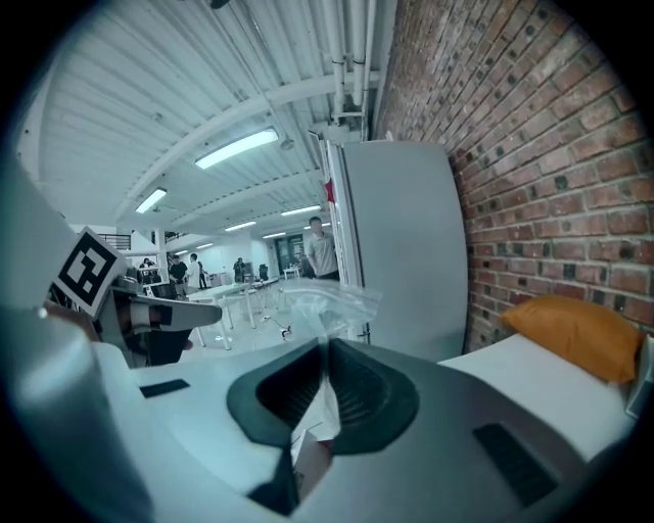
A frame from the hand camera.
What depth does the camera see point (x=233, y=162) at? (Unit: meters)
around 2.190 meters
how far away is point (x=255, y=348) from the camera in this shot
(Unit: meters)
around 1.696 meters
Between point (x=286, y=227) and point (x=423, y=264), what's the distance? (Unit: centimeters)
around 382.9 centimeters
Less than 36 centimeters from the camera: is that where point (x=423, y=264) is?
no
